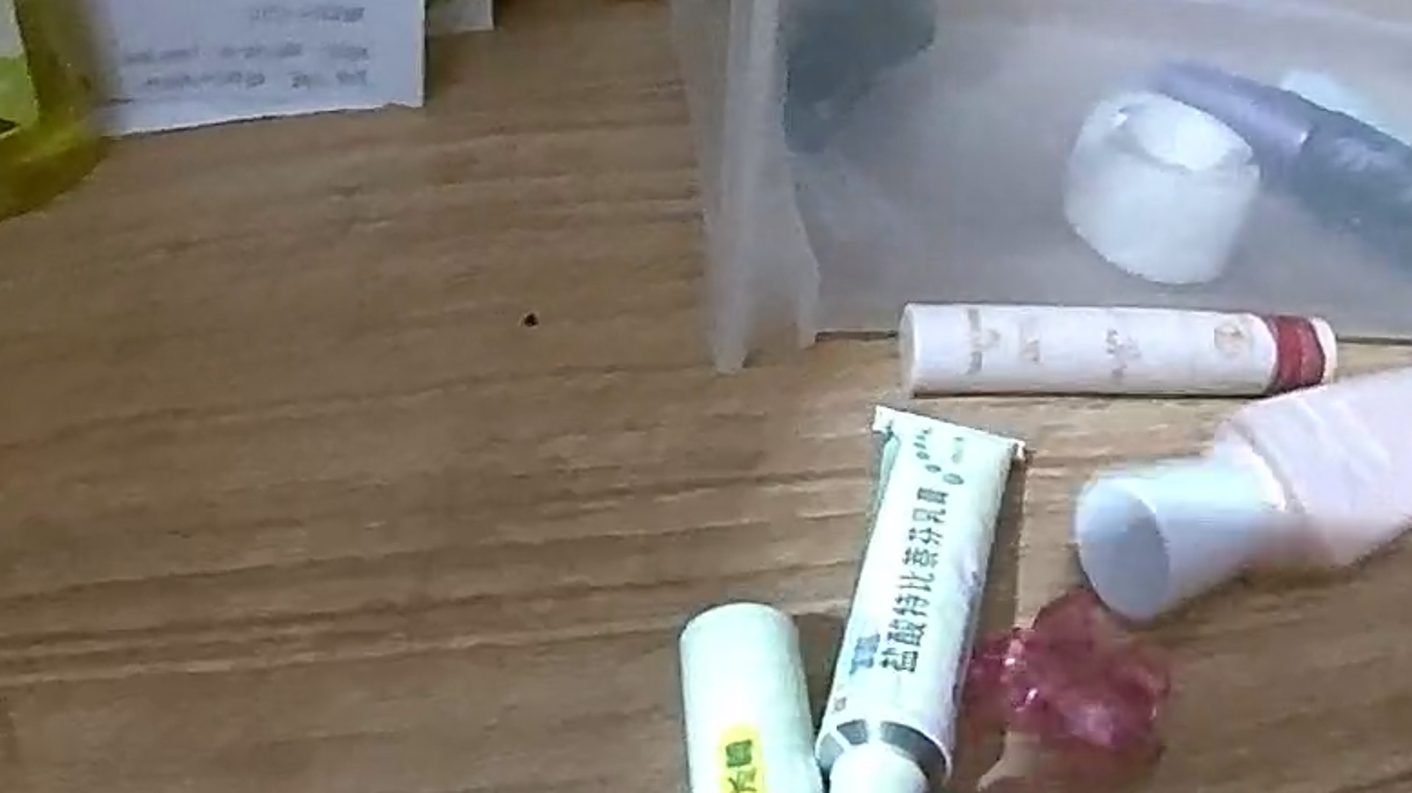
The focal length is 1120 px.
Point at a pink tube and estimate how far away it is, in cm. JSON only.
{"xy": [1333, 472], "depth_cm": 16.6}
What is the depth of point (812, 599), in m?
0.160
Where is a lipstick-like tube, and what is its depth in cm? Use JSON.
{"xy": [1108, 349], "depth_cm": 18.6}
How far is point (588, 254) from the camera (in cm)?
21.0
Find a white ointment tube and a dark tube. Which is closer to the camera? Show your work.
White ointment tube: at (926, 619), depth ~ 13.8 cm
Dark tube: at (1356, 162), depth ~ 17.6 cm
Compare the depths: 13.8 < 17.6
Closer to the camera: white ointment tube
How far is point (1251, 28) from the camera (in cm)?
15.0
